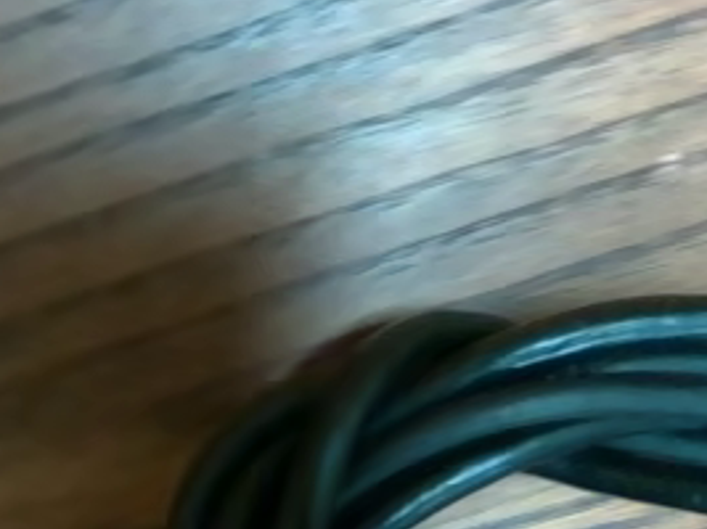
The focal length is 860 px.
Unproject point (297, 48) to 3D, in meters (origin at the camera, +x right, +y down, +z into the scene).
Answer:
(-0.006, -0.022, 0.092)

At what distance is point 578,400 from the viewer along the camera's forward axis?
0.092m

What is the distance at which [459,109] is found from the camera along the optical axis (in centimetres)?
9.6

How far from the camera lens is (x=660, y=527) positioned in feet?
0.346

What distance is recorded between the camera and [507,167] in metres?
0.098

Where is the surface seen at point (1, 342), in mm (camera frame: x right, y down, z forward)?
(-37, 8, 87)

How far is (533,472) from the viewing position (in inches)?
3.82

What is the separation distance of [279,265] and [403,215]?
0.015 m

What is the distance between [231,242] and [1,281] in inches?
0.96

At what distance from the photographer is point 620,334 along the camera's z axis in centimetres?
9.4

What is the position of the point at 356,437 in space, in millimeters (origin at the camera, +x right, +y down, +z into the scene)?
(0, 18, 88)

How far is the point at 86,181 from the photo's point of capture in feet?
0.288

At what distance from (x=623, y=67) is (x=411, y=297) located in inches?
1.34

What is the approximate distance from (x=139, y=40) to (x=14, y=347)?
0.112 ft

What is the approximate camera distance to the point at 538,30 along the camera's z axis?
0.320 ft

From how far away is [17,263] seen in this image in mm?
86

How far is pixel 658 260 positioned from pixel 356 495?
0.044 metres
